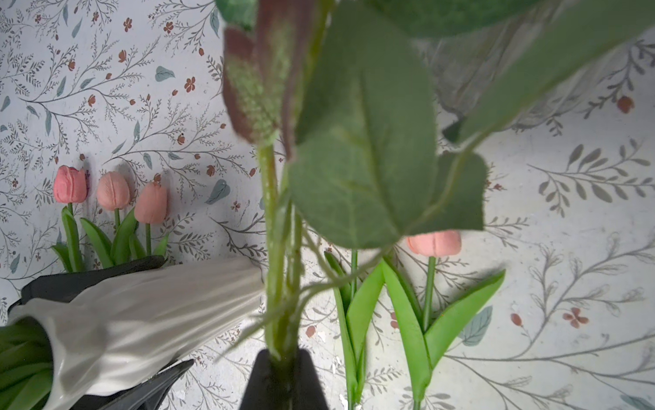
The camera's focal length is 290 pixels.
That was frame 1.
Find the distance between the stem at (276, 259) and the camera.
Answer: 3 in.
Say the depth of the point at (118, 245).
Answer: 13 in.
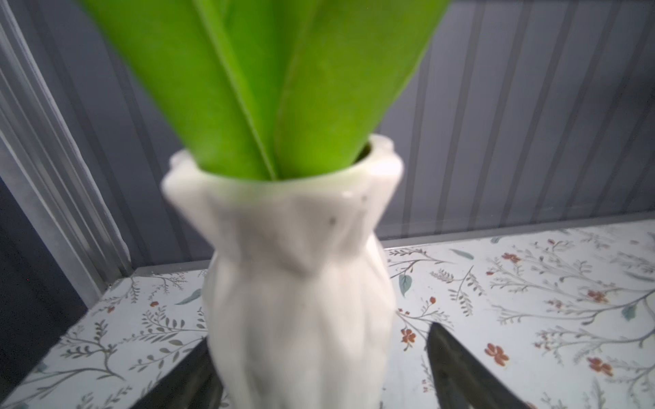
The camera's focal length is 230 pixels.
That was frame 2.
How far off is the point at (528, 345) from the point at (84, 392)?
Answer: 14 in.
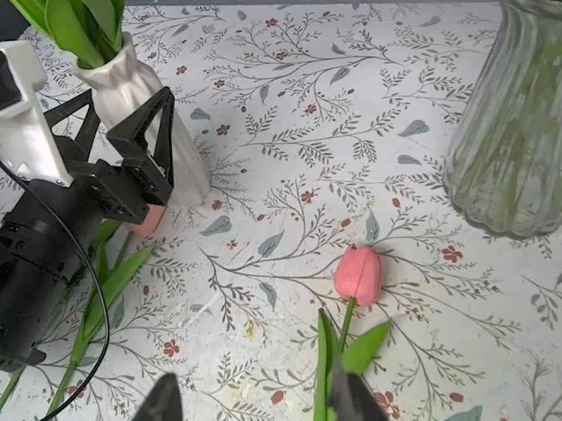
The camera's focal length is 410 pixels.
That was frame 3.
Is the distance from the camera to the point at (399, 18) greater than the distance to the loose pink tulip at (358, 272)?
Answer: Yes.
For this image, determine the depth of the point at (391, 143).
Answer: 17 in.
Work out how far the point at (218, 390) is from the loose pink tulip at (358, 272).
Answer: 6 in.
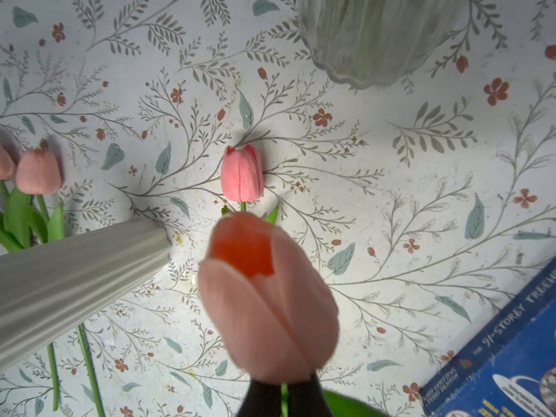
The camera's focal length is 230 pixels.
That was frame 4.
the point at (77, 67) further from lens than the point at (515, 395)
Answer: Yes.
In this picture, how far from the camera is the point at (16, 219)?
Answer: 11 in.
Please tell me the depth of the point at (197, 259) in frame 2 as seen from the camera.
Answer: 14 in.
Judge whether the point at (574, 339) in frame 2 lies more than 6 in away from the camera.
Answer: Yes.
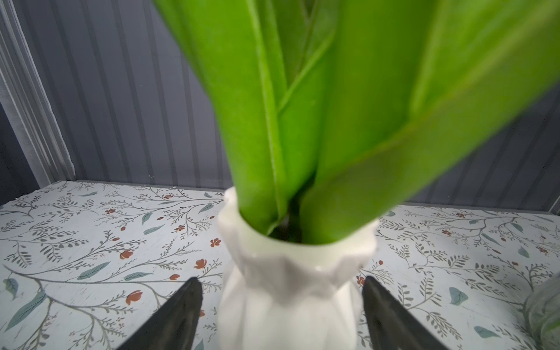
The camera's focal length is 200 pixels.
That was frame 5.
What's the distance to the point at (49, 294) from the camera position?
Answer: 8 in.
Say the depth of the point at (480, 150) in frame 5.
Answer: 16 in.
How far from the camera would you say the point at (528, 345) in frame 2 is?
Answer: 8 in.
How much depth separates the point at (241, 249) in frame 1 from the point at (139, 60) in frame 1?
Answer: 2 in.
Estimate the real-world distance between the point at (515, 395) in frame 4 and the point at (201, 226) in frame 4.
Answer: 12 in.
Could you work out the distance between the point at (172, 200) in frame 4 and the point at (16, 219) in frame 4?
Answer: 8 in.
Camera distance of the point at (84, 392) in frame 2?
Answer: 7 in.
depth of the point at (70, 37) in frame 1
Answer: 15 in.
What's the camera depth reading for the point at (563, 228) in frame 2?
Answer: 14 in.
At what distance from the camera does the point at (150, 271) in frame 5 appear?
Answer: 10 in.
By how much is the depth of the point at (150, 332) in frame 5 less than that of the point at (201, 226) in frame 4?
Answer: 7 in.
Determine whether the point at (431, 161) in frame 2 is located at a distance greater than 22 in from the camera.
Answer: No.
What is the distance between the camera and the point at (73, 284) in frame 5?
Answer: 9 in.
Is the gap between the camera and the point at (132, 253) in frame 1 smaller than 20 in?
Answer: Yes.
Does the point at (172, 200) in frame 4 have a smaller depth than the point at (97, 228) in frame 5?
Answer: Yes.
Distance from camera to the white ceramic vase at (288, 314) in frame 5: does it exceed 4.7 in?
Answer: No.
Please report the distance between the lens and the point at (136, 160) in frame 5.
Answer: 18 in.
